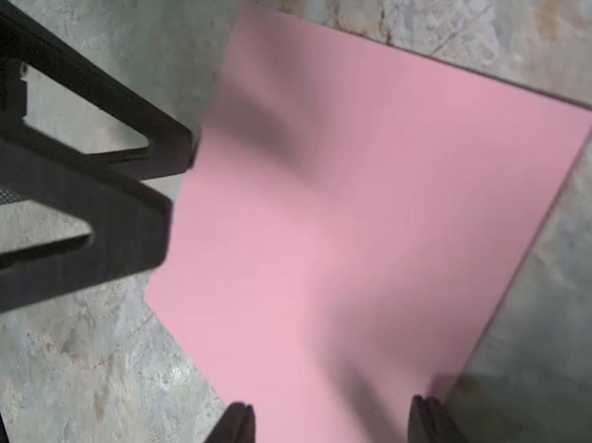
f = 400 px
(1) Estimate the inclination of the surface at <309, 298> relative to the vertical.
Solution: Around 89°
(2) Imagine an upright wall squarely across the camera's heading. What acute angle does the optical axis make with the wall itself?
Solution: Around 39°
